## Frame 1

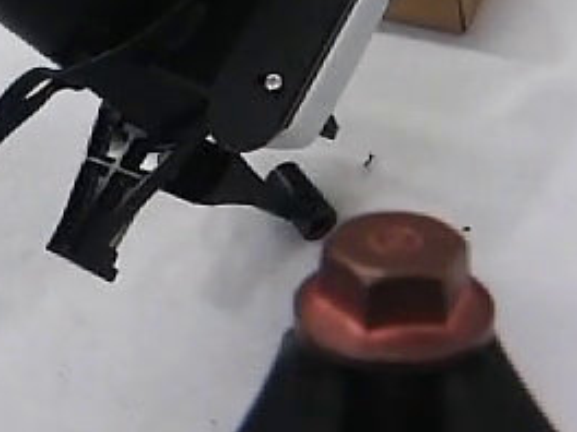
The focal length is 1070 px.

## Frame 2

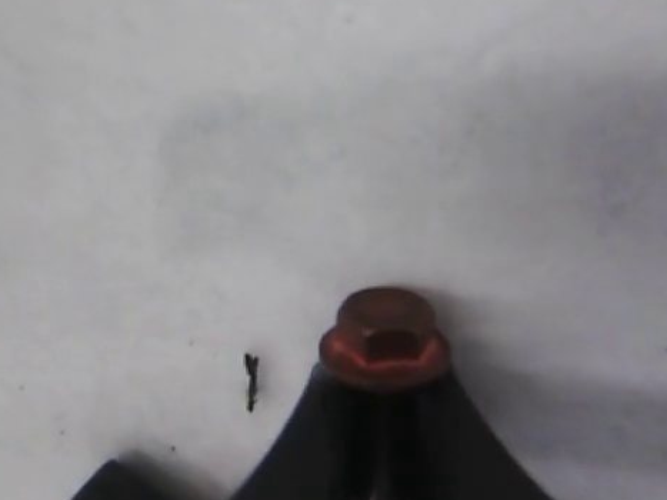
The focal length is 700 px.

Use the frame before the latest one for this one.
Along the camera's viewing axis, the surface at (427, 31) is 51.1 cm out.
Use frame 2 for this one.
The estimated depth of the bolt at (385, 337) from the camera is 10.2 cm.
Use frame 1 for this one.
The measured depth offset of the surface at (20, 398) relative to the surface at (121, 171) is 11.2 cm.
